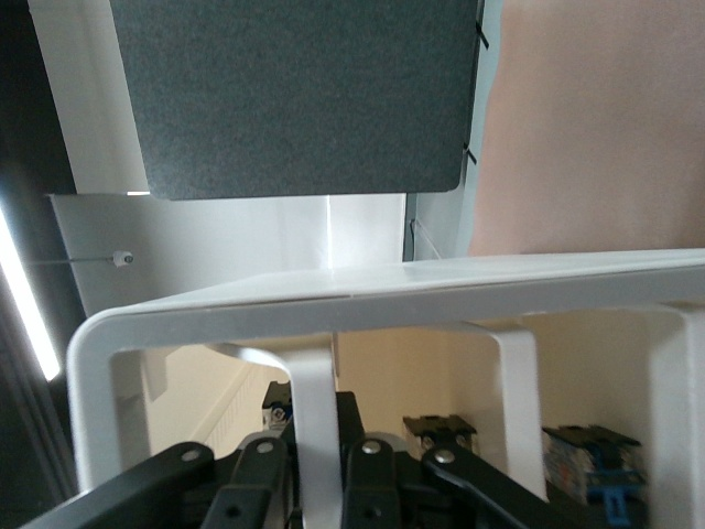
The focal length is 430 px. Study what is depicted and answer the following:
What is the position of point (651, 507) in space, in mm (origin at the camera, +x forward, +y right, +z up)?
(178, 124, -100)

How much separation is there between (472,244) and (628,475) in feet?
1.531

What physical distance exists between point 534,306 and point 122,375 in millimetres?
129

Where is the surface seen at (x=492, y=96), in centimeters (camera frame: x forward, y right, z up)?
(53.3, 17.2, 21.7)

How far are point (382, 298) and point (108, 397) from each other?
0.086m

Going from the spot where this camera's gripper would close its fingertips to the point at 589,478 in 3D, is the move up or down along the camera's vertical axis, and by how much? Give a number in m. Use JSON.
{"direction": "down", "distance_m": 0.028}

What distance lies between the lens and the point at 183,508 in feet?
0.348

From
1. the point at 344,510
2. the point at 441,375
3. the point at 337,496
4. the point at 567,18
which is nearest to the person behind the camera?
the point at 344,510

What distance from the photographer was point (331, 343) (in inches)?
5.19

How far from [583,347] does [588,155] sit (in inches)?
8.06

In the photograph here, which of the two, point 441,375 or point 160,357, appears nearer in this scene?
point 160,357

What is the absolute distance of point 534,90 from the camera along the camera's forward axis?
0.432 meters

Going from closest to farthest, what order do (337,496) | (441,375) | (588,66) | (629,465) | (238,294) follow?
(337,496), (238,294), (629,465), (441,375), (588,66)

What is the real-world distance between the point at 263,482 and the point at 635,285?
0.412 feet

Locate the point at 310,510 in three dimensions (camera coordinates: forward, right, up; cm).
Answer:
(12.4, -1.3, -7.0)

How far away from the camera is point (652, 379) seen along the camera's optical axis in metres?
0.168

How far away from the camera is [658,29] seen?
0.275 meters

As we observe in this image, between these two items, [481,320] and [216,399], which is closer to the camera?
[481,320]

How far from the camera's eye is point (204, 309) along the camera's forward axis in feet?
0.410

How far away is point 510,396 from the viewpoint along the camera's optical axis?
0.461ft

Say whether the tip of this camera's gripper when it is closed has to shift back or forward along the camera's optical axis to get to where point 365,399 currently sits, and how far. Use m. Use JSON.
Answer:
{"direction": "forward", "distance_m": 0.090}

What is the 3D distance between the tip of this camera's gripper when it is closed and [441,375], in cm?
9.4

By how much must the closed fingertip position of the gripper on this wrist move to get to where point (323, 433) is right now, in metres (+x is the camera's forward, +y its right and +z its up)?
(-0.039, 0.001, 0.014)

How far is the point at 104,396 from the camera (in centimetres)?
12.4

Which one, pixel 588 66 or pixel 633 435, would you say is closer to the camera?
pixel 633 435

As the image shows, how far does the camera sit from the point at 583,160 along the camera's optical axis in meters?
0.358

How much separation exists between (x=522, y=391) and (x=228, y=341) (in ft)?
0.314
